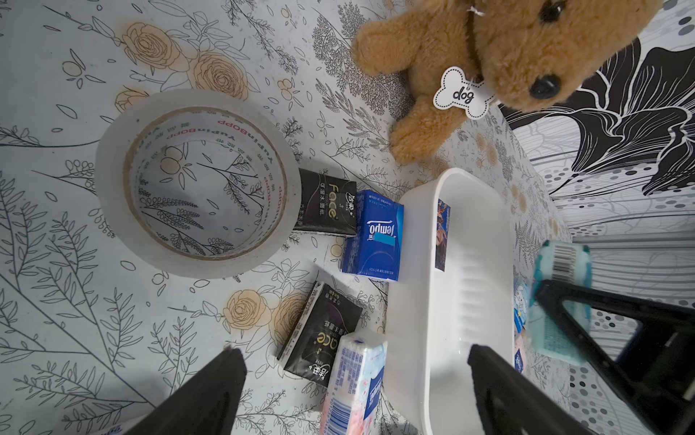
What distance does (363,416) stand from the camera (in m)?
0.178

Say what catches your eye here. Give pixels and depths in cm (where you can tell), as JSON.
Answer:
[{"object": "black packet", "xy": [319, 332], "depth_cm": 18.8}, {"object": "blue packet", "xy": [375, 235], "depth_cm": 22.3}, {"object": "pink-white packet", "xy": [356, 379], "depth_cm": 17.6}, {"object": "clear tape roll", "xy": [112, 181]}]

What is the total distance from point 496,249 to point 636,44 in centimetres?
37.7

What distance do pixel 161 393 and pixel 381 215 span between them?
0.634 ft

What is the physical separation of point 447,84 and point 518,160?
16.18 inches

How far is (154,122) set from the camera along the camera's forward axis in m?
0.123

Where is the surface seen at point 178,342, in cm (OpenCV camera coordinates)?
(-11.0, 7.3, 15.5)

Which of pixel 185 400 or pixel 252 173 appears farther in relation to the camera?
pixel 252 173

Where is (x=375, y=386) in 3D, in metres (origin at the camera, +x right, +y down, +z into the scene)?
(0.018, 0.123, 0.191)

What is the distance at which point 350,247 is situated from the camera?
22.6 cm

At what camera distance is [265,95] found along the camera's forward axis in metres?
0.206

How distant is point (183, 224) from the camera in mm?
163

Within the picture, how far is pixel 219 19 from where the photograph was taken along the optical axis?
189mm

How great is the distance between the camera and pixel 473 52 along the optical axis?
21.2 cm

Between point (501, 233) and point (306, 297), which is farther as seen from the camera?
point (501, 233)

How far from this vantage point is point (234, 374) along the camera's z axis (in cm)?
9.5

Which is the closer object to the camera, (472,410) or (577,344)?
(577,344)

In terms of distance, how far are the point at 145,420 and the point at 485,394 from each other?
0.098 m
